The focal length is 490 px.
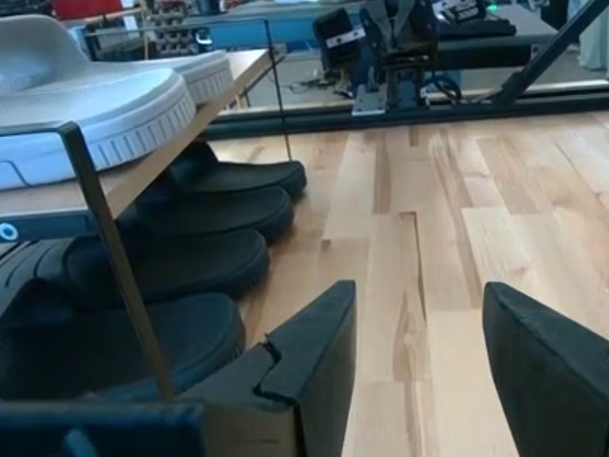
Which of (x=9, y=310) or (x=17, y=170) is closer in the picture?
(x=17, y=170)

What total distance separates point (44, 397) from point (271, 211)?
21.4cm

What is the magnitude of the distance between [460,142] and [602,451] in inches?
21.39

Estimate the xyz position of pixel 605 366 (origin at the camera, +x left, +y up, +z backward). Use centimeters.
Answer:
(-4.1, -1.9, -6.2)

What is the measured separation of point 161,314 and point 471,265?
8.50 inches

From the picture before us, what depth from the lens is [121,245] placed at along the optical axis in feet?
0.711

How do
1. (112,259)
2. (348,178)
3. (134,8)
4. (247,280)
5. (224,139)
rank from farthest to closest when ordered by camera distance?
1. (134,8)
2. (224,139)
3. (348,178)
4. (247,280)
5. (112,259)

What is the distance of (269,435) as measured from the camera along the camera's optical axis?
0.159 feet

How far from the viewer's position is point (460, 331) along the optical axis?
0.260 m

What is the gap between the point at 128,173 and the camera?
0.233 metres

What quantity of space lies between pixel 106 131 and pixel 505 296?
0.195 metres

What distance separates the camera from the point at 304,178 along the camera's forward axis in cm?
51.2

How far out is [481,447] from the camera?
0.674 ft

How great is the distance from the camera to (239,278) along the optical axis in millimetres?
352

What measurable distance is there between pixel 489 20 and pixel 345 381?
1051 mm

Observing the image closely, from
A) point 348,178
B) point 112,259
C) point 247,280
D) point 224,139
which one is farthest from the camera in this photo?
point 224,139

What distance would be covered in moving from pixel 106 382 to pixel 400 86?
0.568 metres

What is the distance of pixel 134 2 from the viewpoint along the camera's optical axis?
386.2 centimetres

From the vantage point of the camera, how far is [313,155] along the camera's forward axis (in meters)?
0.579

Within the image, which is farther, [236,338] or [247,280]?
[247,280]

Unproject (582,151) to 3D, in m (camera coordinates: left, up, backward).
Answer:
(-0.321, 0.090, -0.520)

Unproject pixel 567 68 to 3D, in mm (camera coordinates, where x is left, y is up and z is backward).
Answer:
(-432, 265, -740)
